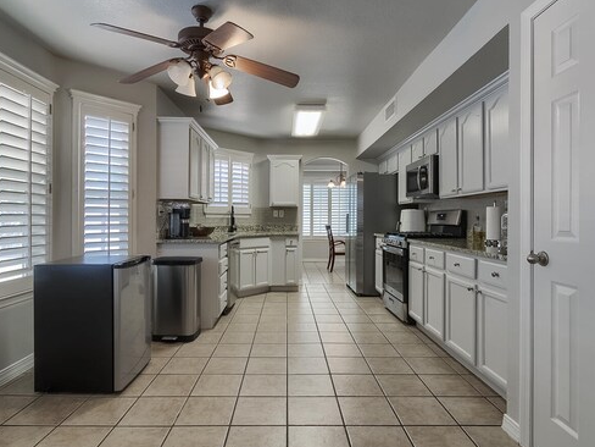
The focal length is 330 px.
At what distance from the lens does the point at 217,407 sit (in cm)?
201

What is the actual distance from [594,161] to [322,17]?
1853 mm

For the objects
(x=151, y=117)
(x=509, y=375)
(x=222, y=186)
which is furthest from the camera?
(x=222, y=186)

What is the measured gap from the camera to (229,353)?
2831mm

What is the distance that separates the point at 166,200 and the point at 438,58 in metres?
3.11

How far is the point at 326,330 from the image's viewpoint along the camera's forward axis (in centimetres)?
344

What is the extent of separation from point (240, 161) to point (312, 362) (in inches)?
150

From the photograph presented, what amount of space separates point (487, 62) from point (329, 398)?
249 centimetres

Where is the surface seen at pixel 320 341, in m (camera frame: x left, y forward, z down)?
(-0.21, 3.14, 1.11)

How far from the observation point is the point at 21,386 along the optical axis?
7.33ft

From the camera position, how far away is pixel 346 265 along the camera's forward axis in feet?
19.1

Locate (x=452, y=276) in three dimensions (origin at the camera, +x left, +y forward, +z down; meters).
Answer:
(-1.23, 2.66, 0.42)

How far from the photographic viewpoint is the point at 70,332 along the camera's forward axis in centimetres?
211

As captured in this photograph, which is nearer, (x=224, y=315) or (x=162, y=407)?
(x=162, y=407)

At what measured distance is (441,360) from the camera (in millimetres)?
2760

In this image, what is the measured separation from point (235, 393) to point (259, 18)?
259cm

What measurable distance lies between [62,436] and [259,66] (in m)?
2.47

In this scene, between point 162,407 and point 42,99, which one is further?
point 42,99

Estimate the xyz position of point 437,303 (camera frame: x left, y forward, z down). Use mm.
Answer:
(-1215, 2927, 696)

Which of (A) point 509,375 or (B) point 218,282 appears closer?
(A) point 509,375

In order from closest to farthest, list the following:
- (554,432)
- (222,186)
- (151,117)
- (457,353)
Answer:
1. (554,432)
2. (457,353)
3. (151,117)
4. (222,186)

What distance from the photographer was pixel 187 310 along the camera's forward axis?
3097 mm

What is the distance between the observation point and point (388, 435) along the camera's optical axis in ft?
5.89
